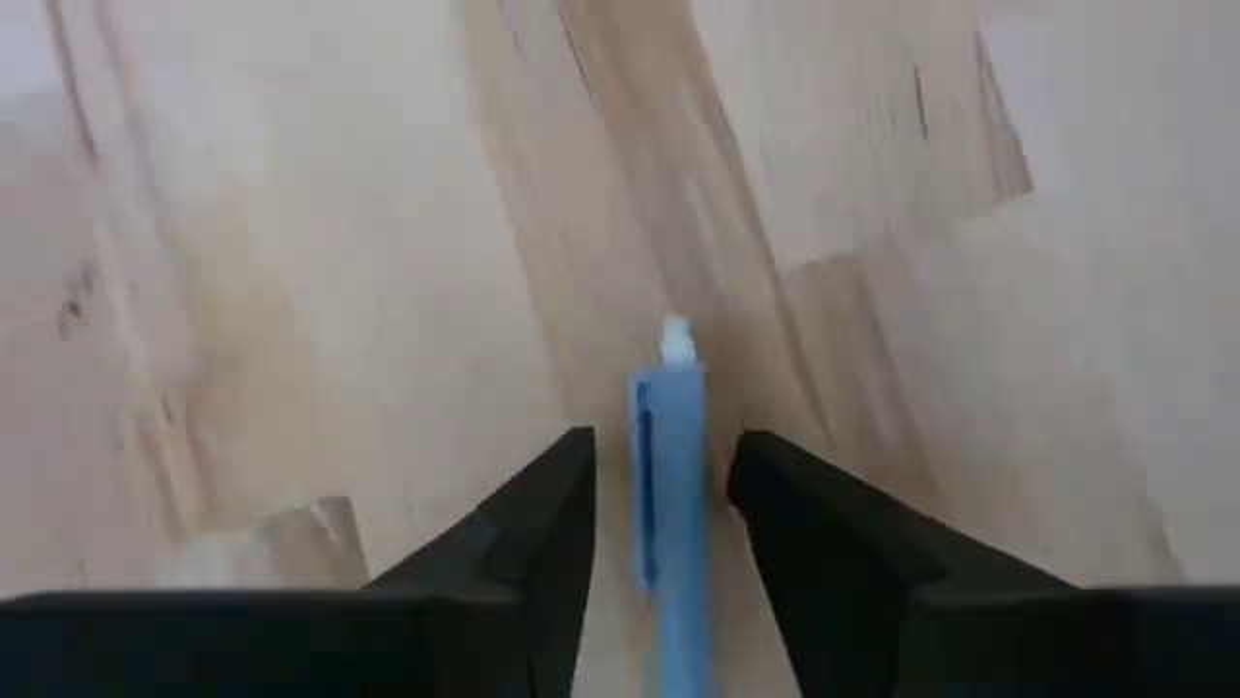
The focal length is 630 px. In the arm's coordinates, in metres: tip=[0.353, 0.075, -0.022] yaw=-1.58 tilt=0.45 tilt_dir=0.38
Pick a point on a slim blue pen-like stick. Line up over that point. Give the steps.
Slim blue pen-like stick: pixel (667, 493)
Going straight down, the gripper lands at: (677, 457)
Offset right in the picture ≈ -0.001 m
Offset up in the picture ≈ -0.006 m
Picture right, in the arm's axes = (cos(yaw), sin(yaw)) = (cos(-1.58), sin(-1.58)) = (-0.009, -1.000)
Picture up, in the arm's axes = (-sin(yaw), cos(yaw)) = (1.000, -0.009)
Move = offset right · picture right + offset up · picture up = -0.001 · (-0.009, -1.000) + (-0.006) · (1.000, -0.009) = (-0.006, 0.001) m
Target = tip + move = (0.353, 0.075) + (-0.006, 0.001) = (0.347, 0.076) m
Length of the move = √((-0.006)² + 0.001²) = 0.006 m
Lined up already (within 0.02 m)? 0.006 < 0.02, so yes
